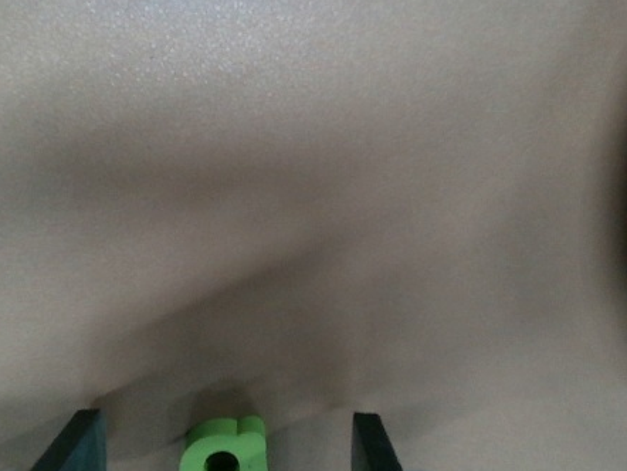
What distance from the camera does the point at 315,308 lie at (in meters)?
0.15

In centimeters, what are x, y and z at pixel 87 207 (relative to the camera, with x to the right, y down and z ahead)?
(-5.7, -0.7, 13.5)

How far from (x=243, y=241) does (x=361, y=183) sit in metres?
0.03

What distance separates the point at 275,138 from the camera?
0.457ft

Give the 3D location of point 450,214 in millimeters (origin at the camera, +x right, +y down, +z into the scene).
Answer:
(37, -6, 152)

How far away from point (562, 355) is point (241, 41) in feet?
0.42

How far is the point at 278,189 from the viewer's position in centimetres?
14.2

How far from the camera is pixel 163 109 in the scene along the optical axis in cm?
13.3

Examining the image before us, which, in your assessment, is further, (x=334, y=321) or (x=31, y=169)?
(x=334, y=321)

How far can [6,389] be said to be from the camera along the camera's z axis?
142 millimetres

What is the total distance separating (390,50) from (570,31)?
47mm

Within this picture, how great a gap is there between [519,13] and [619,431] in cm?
13.1

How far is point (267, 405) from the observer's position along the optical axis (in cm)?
15.7

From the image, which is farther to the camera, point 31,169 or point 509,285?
point 509,285

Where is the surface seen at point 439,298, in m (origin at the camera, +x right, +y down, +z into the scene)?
(0.035, 0.018, 0.158)

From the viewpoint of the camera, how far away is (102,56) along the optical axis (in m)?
0.13

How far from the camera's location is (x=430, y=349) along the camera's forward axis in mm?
161

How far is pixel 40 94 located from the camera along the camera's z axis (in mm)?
127

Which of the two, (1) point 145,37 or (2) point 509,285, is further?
(2) point 509,285

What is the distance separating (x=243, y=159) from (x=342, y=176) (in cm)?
2.6

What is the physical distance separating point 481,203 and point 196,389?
0.09m
